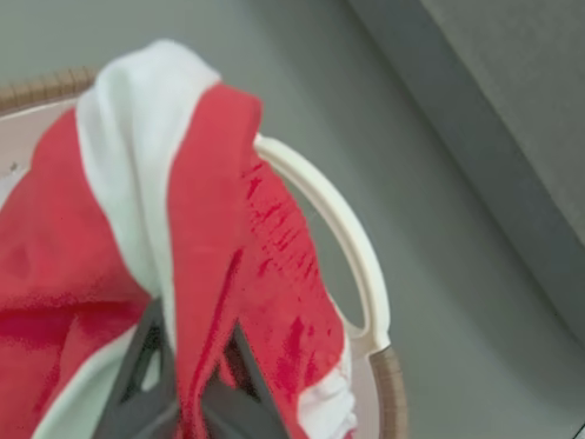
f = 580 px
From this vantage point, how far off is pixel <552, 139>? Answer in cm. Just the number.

40.1

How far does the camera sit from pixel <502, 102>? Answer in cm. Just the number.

41.5

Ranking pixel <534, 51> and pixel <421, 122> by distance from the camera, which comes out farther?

pixel <421, 122>

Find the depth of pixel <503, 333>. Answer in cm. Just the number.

50.8

